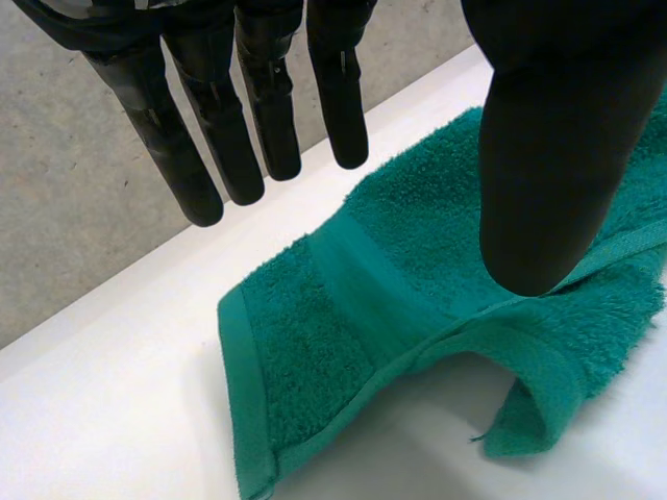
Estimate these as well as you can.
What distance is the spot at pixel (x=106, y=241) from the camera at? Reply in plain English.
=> That's 58.1 cm.
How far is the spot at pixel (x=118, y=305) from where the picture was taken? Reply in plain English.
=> About 43.6 cm.
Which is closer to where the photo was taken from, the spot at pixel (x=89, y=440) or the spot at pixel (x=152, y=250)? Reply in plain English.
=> The spot at pixel (x=89, y=440) is closer.
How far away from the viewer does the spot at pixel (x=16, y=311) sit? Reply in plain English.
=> About 54.5 cm from the camera.
